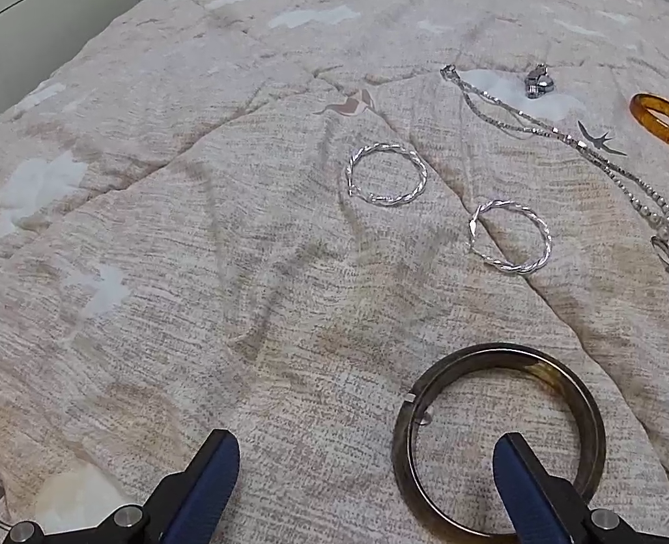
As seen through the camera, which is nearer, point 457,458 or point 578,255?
point 457,458

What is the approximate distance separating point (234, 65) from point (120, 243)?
0.192 metres

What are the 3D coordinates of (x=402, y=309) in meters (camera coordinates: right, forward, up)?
(0.026, 0.151, -0.014)

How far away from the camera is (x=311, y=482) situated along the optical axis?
0.117 metres

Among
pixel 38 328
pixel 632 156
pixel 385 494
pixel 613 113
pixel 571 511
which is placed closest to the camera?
pixel 571 511

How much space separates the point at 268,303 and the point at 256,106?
0.458 feet

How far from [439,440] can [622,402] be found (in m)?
0.075

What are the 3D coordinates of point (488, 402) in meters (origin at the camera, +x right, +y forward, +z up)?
(0.054, 0.127, -0.045)

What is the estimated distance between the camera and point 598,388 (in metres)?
0.122

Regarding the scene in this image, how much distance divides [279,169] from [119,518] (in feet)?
0.552

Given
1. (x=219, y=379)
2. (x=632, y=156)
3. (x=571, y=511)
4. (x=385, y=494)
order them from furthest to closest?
(x=632, y=156) > (x=219, y=379) > (x=385, y=494) > (x=571, y=511)

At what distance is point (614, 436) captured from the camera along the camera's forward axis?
0.111m

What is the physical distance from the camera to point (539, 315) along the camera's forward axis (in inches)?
5.63

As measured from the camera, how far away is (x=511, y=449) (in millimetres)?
92

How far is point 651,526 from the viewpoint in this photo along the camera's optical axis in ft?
0.283

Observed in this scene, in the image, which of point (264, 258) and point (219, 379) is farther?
point (264, 258)

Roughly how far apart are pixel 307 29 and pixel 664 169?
0.338 m

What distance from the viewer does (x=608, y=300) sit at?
140 mm

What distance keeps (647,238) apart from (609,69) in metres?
0.265

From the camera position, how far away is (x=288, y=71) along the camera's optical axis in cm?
27.5

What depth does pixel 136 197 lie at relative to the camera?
209 mm

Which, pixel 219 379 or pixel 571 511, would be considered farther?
pixel 219 379

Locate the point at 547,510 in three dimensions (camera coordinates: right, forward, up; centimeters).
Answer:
(4.6, 6.6, -5.1)
